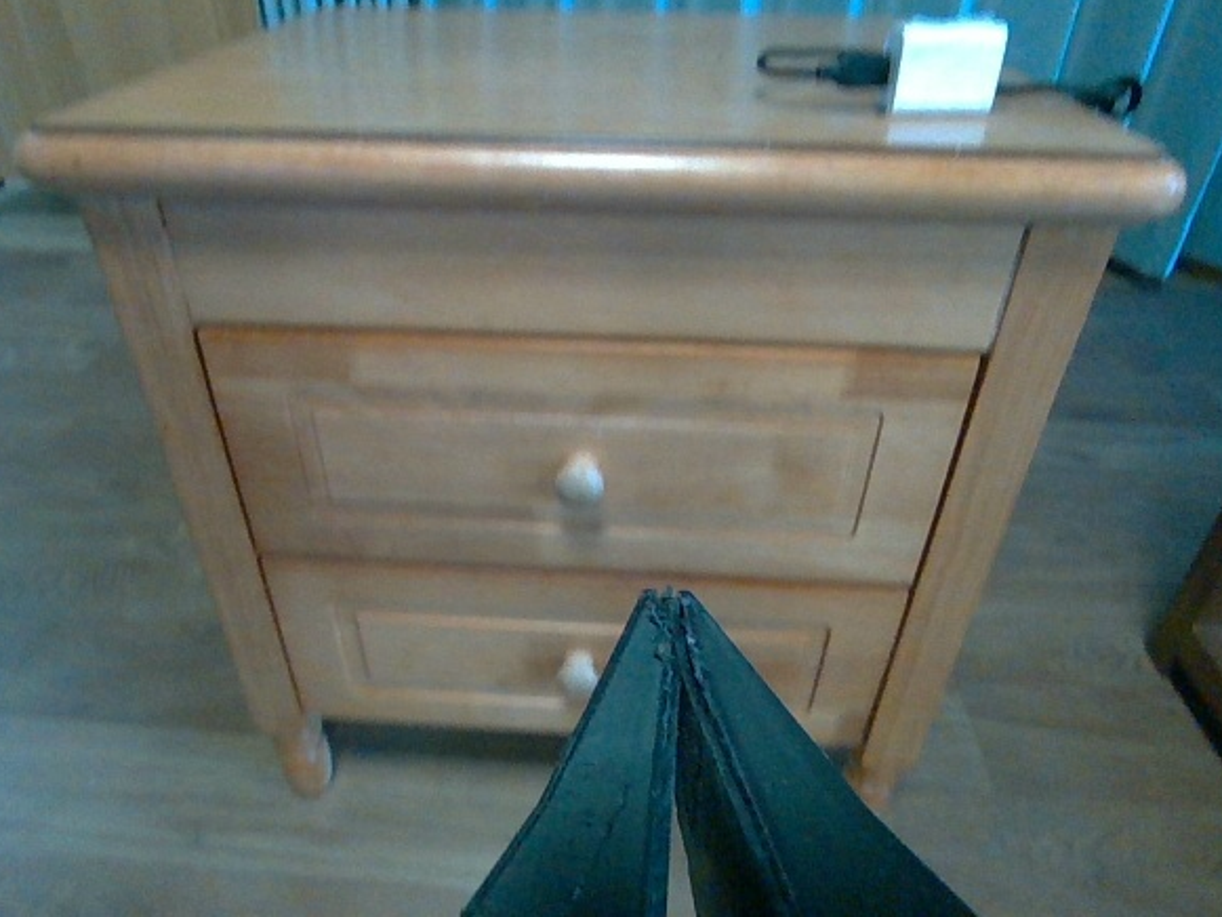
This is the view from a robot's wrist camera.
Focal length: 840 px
The longest visible dimension of the drawer seen at (442, 449) is 371 millimetres.
The drawer seen at (442, 449) is at a depth of 432 millimetres.
In camera coordinates, the round pale knob seen at (579, 484) has a depth of 419 millimetres.
